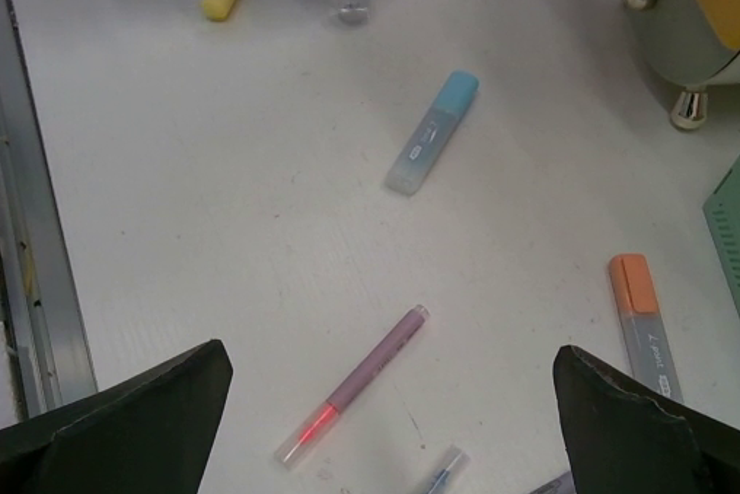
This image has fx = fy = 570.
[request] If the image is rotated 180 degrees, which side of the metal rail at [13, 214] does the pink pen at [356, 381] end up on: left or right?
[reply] left
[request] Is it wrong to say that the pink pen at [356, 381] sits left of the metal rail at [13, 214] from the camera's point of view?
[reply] yes
